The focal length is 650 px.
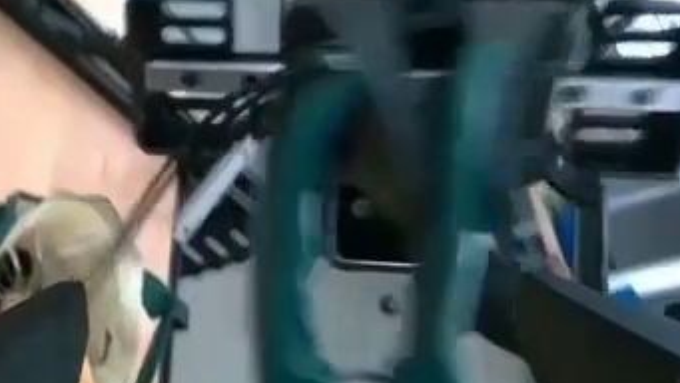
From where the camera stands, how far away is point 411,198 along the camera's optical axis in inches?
6.04

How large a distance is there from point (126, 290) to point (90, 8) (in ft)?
1.312

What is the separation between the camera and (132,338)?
419mm

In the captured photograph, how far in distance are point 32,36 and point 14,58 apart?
44mm

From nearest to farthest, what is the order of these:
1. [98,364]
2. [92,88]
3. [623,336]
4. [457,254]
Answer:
[623,336], [457,254], [98,364], [92,88]

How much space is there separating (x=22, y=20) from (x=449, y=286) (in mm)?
599

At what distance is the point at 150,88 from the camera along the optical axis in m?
0.215

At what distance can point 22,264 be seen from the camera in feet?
1.332

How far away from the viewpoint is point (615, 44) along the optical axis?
0.220 m

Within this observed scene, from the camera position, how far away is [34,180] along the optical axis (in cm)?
56.1

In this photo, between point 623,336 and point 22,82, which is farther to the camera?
point 22,82

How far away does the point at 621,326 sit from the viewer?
8.8 centimetres

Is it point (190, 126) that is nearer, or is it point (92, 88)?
point (190, 126)

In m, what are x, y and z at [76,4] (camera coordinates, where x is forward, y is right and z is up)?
(0.663, -0.286, 0.203)

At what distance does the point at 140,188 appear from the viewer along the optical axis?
0.707 meters

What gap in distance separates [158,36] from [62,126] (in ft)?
1.513

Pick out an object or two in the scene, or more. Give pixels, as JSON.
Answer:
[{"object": "shears", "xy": [363, 220]}]

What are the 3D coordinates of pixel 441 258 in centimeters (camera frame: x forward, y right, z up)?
(14.7, 2.1, -1.5)
